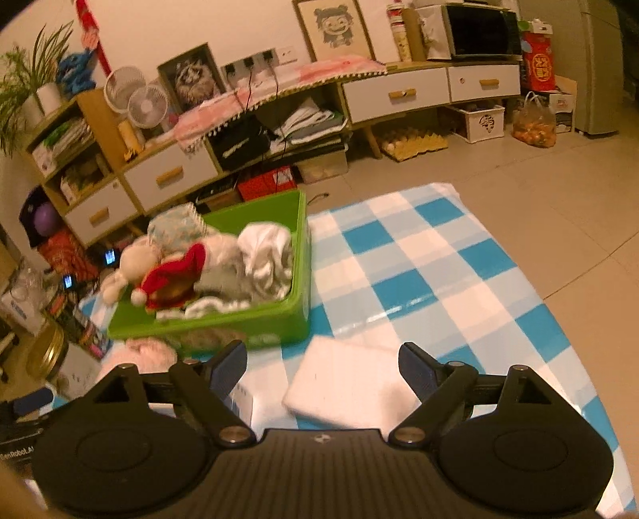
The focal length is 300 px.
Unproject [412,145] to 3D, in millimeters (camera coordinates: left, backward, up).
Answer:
(-409, -1207, 597)

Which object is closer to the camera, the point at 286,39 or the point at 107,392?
the point at 107,392

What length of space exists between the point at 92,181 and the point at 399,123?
58.18 inches

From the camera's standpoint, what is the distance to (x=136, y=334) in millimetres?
279

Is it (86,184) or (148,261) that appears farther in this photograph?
(86,184)

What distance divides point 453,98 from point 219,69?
3.401ft

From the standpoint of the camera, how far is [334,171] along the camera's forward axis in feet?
3.96

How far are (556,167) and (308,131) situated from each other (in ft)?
3.52

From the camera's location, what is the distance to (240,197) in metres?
1.22

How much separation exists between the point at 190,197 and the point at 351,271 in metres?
1.06

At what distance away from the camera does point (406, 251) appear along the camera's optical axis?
35.1 cm

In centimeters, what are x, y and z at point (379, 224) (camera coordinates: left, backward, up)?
(-7.9, -40.2, 7.3)

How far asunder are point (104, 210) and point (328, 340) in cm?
127.2

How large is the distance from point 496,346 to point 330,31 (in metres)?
1.40

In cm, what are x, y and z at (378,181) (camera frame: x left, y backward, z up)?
(-22.0, -111.0, 37.5)

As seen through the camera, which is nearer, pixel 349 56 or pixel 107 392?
pixel 107 392

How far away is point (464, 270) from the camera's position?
0.30 metres

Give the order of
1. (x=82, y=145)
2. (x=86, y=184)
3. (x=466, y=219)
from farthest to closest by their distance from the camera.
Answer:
(x=86, y=184), (x=82, y=145), (x=466, y=219)

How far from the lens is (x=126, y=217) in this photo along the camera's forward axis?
1.07 m

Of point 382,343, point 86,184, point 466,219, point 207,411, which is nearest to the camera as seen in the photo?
point 207,411

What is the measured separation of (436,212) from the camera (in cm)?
38.9

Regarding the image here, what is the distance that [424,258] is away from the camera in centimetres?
33.4

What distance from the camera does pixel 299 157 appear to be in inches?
44.33
